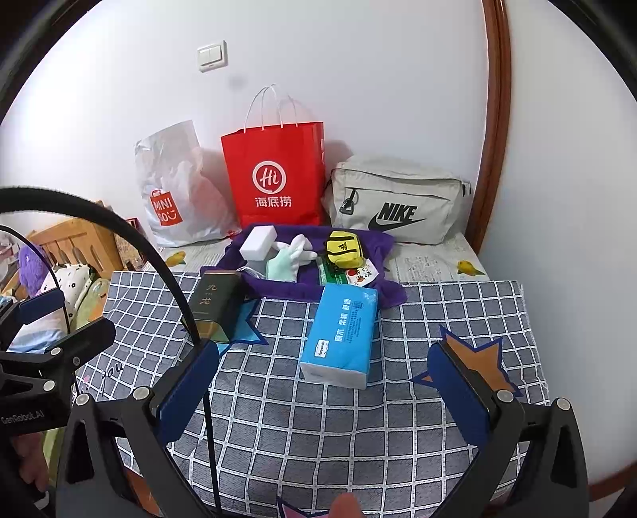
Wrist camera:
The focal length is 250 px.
I'd like the distance from the camera to the purple cloth seen at (377, 243).
20.8 inches
need width of the blue tissue pack seen at (337, 349)
3.4 inches
Across, is the yellow pouch seen at (343, 249) bigger than 7 inches? (Y/N)
N
Which is closer to the camera if you compare the white sponge seen at (255, 249) and the blue tissue pack seen at (337, 349)?
the blue tissue pack
